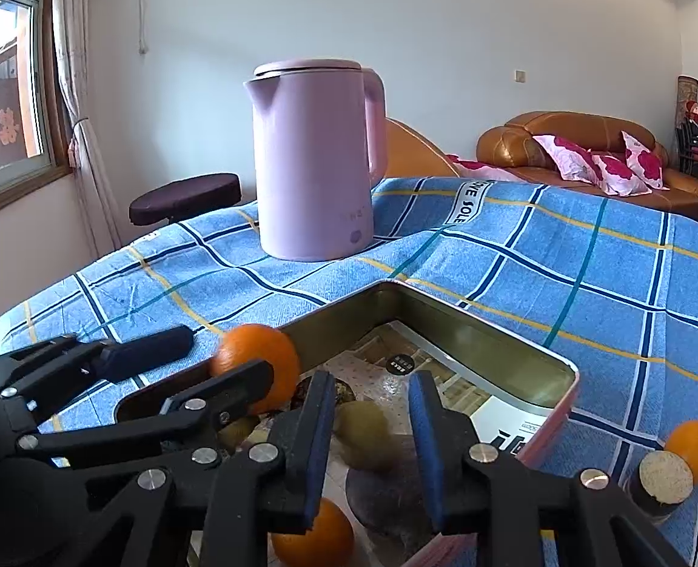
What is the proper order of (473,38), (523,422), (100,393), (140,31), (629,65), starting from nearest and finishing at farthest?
(523,422), (100,393), (140,31), (473,38), (629,65)

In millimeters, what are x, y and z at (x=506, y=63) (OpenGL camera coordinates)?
(1095, 1568, -2141)

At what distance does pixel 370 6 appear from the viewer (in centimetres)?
184.2

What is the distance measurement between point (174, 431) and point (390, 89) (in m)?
2.393

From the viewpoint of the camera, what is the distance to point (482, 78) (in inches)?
85.39

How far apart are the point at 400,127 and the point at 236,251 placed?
1001 millimetres

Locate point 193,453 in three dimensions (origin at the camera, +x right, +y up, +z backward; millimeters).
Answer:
(-39, -41, -79)

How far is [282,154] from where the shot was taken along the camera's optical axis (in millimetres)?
361

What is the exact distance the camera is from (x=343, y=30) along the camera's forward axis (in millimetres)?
1889

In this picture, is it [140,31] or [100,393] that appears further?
[140,31]

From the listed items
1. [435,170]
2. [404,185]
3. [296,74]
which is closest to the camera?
[296,74]

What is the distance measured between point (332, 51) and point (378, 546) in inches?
92.73

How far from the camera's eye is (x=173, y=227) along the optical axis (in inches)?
17.70

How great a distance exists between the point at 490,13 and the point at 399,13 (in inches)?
27.22

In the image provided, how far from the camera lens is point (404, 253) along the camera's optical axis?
368mm

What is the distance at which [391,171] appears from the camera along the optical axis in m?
1.096

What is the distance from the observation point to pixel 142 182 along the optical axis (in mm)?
2005

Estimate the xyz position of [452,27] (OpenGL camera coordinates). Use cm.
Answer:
(66.0, 170.4, -197.9)

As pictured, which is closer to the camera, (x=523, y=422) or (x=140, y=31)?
(x=523, y=422)

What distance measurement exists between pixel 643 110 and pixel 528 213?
12.195 ft

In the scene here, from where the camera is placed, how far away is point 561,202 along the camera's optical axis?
35.8 cm

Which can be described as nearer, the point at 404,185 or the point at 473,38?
the point at 404,185

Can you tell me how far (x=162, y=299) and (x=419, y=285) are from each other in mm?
247
